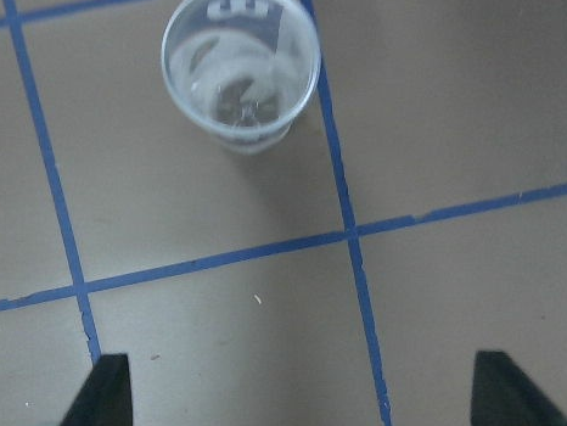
quick q: pixel (482,366) farther from cam than pixel (86,368)? Reply YES or NO. NO
What is the distance between pixel (86,368) and pixel (409,315), measured point to point? 11.3 inches
I'm wondering how far pixel (273,244) is from pixel (375,23). 8.5 inches
What distance separates pixel (279,425) from pixel (482,366)? 15.3 inches
Estimate the camera's range to pixel (279,425). 19.3 inches
